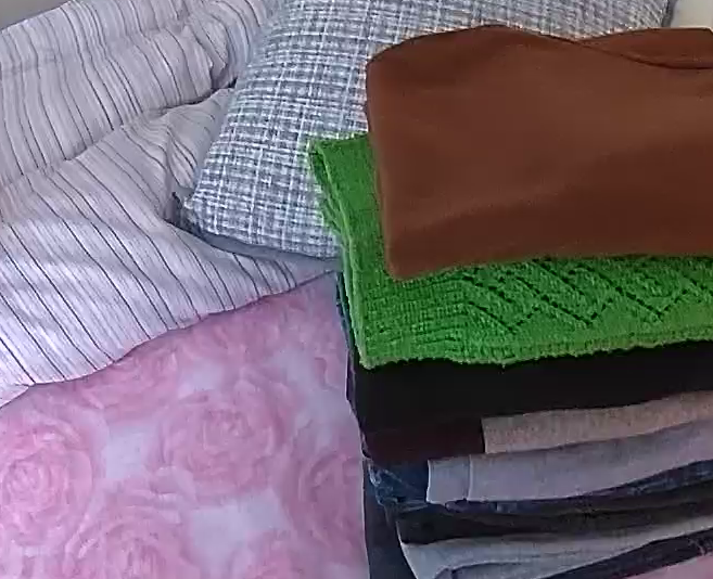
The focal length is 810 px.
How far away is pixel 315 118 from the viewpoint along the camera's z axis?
693 millimetres

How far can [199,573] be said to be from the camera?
0.56 m

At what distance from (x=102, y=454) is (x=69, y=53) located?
1.868 feet

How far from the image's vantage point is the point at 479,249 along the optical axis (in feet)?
1.18

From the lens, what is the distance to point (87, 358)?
68.4cm

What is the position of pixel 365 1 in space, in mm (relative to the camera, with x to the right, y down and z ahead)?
(1, -261, 702)

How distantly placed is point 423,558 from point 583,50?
340 mm

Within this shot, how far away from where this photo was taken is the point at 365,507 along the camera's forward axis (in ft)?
1.79

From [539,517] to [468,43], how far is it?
0.991ft

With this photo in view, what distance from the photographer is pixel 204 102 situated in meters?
0.88

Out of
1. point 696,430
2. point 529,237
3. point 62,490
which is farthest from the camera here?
point 62,490

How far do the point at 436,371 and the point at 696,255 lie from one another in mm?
141

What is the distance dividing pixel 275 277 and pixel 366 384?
36.9 cm

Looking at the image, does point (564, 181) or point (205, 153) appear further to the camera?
point (205, 153)

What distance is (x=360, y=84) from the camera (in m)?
0.69

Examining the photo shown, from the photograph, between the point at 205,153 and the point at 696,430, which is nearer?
the point at 696,430

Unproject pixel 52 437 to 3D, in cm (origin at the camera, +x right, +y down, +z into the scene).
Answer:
(-26.8, 11.9, 66.5)

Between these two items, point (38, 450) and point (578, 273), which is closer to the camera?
point (578, 273)

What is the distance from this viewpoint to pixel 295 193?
0.70m

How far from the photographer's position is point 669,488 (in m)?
0.47

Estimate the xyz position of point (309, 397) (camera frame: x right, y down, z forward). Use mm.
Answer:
(-40, 90, 679)

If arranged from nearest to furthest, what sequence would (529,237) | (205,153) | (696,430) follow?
(529,237)
(696,430)
(205,153)

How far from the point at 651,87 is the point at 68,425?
0.54 metres
